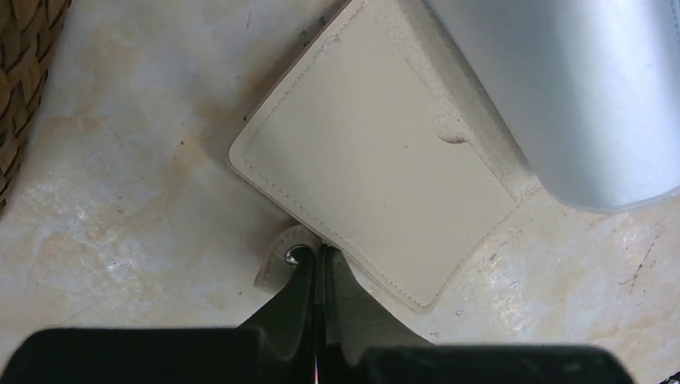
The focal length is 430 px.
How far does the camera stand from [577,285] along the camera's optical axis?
0.663 ft

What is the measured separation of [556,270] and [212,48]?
0.169 meters

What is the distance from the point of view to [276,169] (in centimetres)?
13.7

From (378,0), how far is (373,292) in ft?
0.344

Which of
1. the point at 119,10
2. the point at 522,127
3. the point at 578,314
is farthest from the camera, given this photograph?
the point at 578,314

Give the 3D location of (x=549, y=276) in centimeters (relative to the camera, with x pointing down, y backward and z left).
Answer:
(3.8, -19.5, -9.3)

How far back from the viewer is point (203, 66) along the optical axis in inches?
4.84

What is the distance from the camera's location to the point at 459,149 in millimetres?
155

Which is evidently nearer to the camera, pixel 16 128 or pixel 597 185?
pixel 16 128

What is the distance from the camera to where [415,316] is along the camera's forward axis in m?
0.182

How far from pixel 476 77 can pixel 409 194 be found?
0.045 meters

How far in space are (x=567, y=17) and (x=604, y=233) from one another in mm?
126

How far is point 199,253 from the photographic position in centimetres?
14.4

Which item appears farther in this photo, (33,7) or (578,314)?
(578,314)

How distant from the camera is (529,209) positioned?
0.580ft

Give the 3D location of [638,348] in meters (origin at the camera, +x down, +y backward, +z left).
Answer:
(0.085, -0.234, -0.161)

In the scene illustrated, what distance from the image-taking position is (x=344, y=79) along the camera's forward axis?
0.440ft

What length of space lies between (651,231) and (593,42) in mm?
139

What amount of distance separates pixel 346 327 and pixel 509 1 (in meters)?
0.086

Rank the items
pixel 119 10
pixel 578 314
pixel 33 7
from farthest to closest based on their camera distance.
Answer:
pixel 578 314 → pixel 119 10 → pixel 33 7

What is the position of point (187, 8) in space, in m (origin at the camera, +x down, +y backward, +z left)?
(-0.050, -0.117, 0.042)

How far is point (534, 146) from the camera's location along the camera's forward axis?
136mm

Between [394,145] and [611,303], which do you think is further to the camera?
[611,303]
